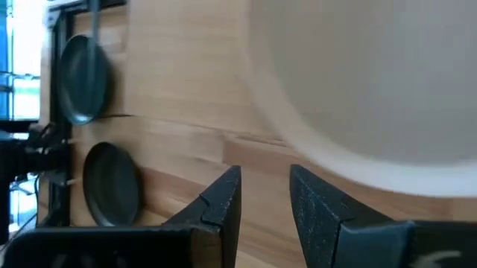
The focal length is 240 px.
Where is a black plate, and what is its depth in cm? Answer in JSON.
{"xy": [83, 99], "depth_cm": 55.9}
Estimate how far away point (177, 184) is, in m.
0.442
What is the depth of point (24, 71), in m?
2.602
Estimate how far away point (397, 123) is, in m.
0.147
